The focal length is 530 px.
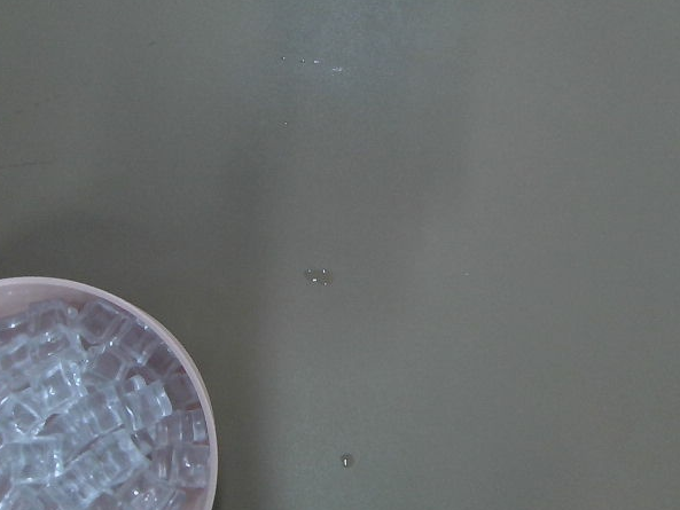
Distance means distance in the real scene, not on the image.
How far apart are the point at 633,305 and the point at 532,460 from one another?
0.451 ft

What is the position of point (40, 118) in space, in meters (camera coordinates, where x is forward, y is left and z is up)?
(0.381, 0.217, 0.099)

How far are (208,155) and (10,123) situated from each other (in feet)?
0.47

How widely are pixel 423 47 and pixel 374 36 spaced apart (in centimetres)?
3.8

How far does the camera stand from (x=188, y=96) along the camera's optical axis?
15.23 inches

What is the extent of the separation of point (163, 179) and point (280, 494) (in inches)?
9.55

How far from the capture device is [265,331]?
1.262 ft

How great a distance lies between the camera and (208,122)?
38.7 centimetres

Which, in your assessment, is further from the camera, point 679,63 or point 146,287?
point 679,63

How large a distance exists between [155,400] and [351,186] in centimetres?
19.7

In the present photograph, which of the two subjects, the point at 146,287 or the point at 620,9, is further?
the point at 620,9

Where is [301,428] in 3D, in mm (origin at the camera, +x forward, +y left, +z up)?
(384, 28, -125)

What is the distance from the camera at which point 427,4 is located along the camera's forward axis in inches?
15.70

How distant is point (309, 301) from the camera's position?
38.7 cm

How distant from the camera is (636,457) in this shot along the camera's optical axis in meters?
0.40

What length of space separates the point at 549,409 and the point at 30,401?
349 mm

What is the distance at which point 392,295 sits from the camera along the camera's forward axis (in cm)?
39.0

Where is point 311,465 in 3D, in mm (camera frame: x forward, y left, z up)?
(383, 21, -152)

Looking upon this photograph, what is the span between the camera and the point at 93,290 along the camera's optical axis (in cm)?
28.7

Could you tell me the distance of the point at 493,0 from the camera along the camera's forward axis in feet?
1.32
